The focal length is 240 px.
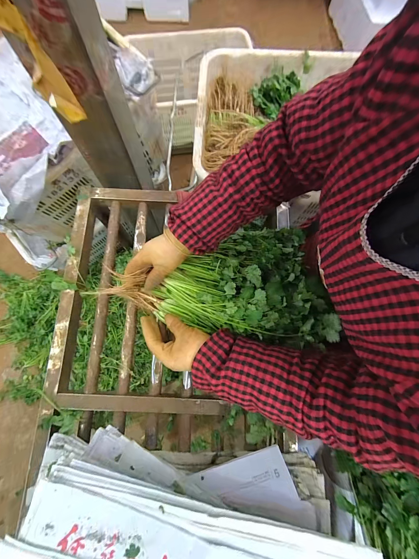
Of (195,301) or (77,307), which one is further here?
(77,307)

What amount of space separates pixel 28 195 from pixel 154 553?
0.823 m

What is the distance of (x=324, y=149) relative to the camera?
27.5cm

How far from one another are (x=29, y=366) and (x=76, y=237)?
107.9 cm

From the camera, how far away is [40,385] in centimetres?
117.9

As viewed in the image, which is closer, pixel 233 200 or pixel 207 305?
pixel 233 200

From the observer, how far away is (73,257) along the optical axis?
47.8 cm

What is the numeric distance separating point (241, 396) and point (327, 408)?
10.9 centimetres

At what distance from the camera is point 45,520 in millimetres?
270

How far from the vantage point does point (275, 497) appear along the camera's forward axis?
0.344m

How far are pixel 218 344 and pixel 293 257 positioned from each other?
233 millimetres

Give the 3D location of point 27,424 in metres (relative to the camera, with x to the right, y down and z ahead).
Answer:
(-0.873, 0.698, 1.147)

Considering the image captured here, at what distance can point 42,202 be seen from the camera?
0.760m

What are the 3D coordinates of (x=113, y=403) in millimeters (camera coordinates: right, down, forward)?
(-169, 217, 419)

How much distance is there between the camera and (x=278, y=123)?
0.319 metres

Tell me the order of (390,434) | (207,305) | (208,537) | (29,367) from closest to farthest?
(390,434)
(208,537)
(207,305)
(29,367)

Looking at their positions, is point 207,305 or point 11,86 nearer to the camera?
point 207,305

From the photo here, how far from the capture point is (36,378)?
1.185 m

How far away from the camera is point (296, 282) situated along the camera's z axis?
0.431 m

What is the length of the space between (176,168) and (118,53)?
880 millimetres

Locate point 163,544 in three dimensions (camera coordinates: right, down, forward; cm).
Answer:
(-5.1, 29.3, 26.4)

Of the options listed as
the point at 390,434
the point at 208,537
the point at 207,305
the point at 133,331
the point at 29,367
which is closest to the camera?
the point at 390,434

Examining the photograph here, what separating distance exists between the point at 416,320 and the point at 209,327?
283 millimetres
